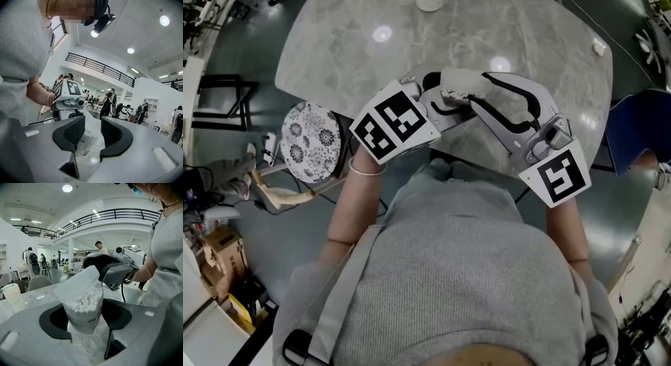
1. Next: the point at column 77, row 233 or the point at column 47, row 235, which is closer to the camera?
point at column 77, row 233
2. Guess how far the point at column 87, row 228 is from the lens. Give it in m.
2.31
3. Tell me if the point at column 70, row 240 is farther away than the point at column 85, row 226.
Yes
